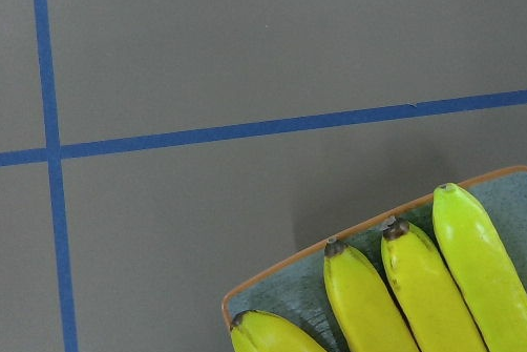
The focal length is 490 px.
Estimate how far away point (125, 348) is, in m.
0.36
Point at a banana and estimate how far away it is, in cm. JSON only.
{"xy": [482, 268], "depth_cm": 28.6}
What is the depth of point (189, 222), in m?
0.36
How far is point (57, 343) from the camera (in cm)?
35.6
